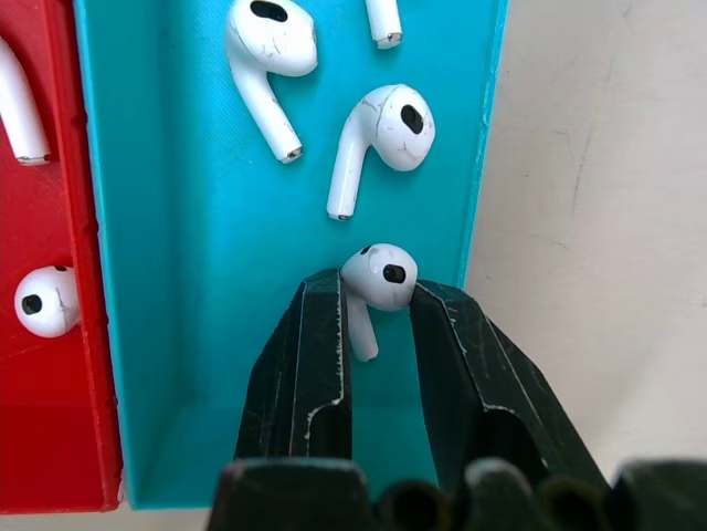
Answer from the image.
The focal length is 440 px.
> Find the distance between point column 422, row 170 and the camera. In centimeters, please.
10.0 cm
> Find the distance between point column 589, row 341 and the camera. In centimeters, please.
12.1 cm
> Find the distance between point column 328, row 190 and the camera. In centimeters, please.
10.0 cm
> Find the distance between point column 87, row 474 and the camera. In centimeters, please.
9.3 cm
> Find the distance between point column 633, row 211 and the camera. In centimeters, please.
11.1 cm
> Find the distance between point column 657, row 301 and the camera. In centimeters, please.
11.9 cm
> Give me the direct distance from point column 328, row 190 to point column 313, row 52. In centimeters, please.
2.9 cm
